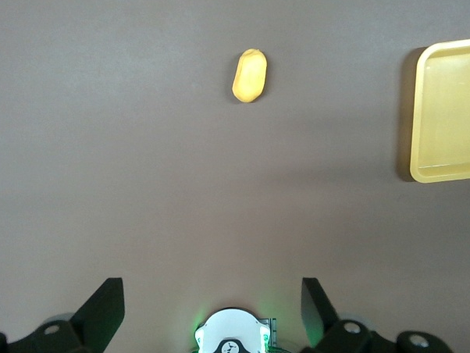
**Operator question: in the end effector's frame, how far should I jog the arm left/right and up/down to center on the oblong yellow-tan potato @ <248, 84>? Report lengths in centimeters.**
3.8 centimeters right, 20.4 centimeters up

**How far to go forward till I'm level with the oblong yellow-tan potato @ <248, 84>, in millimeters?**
388 millimeters

